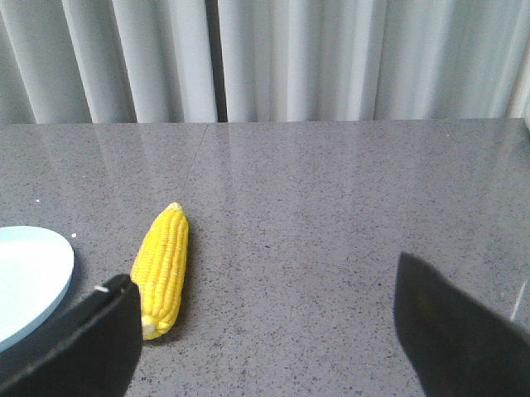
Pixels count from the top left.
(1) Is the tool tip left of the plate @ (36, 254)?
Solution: No.
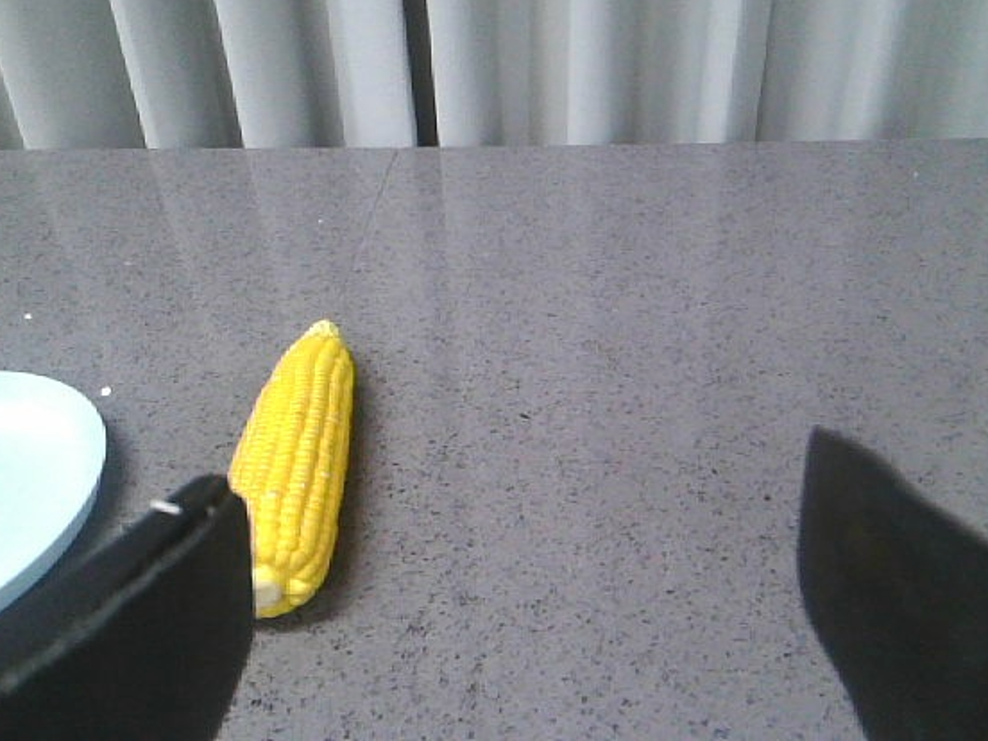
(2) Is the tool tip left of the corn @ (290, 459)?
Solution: No.
